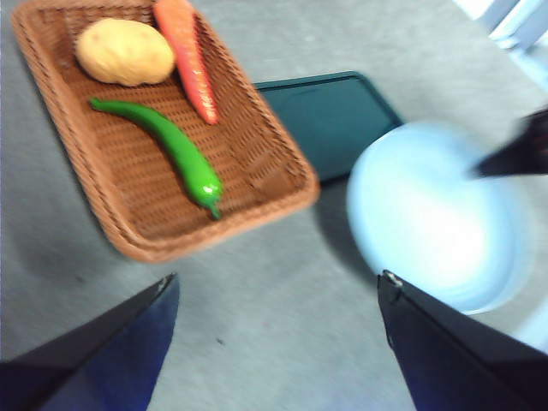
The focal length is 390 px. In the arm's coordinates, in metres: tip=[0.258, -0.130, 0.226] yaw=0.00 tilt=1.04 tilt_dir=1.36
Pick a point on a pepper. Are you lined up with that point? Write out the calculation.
Pepper: pixel (202, 183)
Going straight down, the gripper lands at: (189, 404)
Gap right in the image ≈ -0.019 m (measured parallel to the ground, though from here the point appears right of the landing spot)
Gap up in the image ≈ 0.169 m
Image right, in the arm's axes = (cos(yaw), sin(yaw)) = (cos(0.00), sin(0.00)) = (1.000, 0.000)
Image up, in the arm's axes = (-sin(yaw), cos(yaw)) = (0.000, 1.000)
Move = gap right × image right + gap up × image up = -0.019 × (1.000, 0.000) + 0.169 × (0.000, 1.000) = (-0.019, 0.169) m
Goal = tip + move = (0.258, -0.130) + (-0.019, 0.169) = (0.239, 0.039) m
Distance to move = √((-0.019)² + 0.169²) = 0.170 m
Lined up (within 0.02 m)? 0.170 ≥ 0.02, so no
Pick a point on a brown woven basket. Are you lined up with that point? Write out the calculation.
Brown woven basket: pixel (143, 209)
Going straight down, the gripper lands at: (189, 404)
Gap right in the image ≈ -0.065 m
Gap up in the image ≈ 0.150 m
Image right, in the arm's axes = (cos(yaw), sin(yaw)) = (cos(0.00), sin(0.00)) = (1.000, 0.000)
Image up, in the arm's axes = (-sin(yaw), cos(yaw)) = (0.000, 1.000)
Move = gap right × image right + gap up × image up = -0.065 × (1.000, 0.000) + 0.150 × (0.000, 1.000) = (-0.065, 0.150) m
Goal = tip + move = (0.258, -0.130) + (-0.065, 0.150) = (0.193, 0.020) m
Distance to move = √((-0.065)² + 0.150²) = 0.163 m
Lined up (within 0.02 m)? 0.163 ≥ 0.02, so no
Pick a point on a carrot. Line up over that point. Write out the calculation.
Carrot: pixel (175, 17)
Going straight down, the gripper lands at: (189, 404)
Gap right in the image ≈ -0.075 m
Gap up in the image ≈ 0.348 m
Image right, in the arm's axes = (cos(yaw), sin(yaw)) = (cos(0.00), sin(0.00)) = (1.000, 0.000)
Image up, in the arm's axes = (-sin(yaw), cos(yaw)) = (0.000, 1.000)
Move = gap right × image right + gap up × image up = -0.075 × (1.000, 0.000) + 0.348 × (0.000, 1.000) = (-0.075, 0.348) m
Goal = tip + move = (0.258, -0.130) + (-0.075, 0.348) = (0.183, 0.218) m
Distance to move = √((-0.075)² + 0.348²) = 0.356 m
Already lined up (within 0.02 m)? 0.356 ≥ 0.02, so no
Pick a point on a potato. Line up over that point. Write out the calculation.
Potato: pixel (124, 51)
Going straight down, the gripper lands at: (189, 404)
Gap right in the image ≈ -0.112 m
Gap up in the image ≈ 0.286 m
Image right, in the arm's axes = (cos(yaw), sin(yaw)) = (cos(0.00), sin(0.00)) = (1.000, 0.000)
Image up, in the arm's axes = (-sin(yaw), cos(yaw)) = (0.000, 1.000)
Move = gap right × image right + gap up × image up = -0.112 × (1.000, 0.000) + 0.286 × (0.000, 1.000) = (-0.112, 0.286) m
Goal = tip + move = (0.258, -0.130) + (-0.112, 0.286) = (0.146, 0.156) m
Distance to move = √((-0.112)² + 0.286²) = 0.307 m
Already lined up (within 0.02 m)? 0.307 ≥ 0.02, so no
